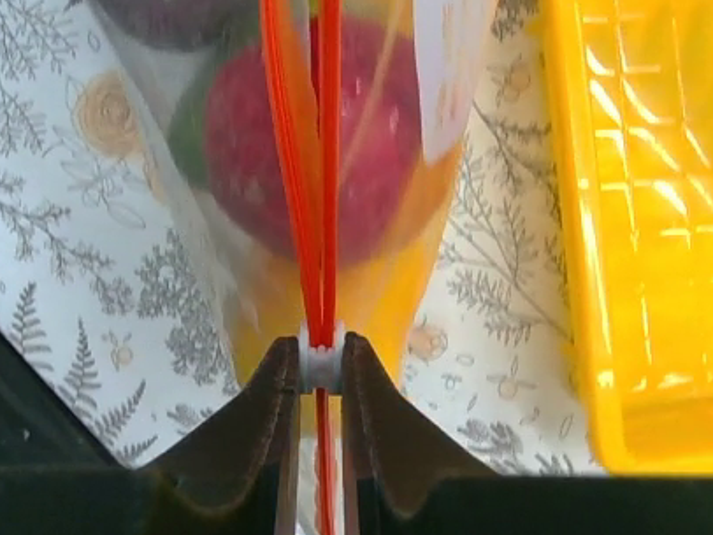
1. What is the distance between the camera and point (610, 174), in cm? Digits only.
33.4
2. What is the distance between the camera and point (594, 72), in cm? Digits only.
33.1
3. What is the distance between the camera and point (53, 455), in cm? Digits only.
33.5
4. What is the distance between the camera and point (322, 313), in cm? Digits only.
13.8
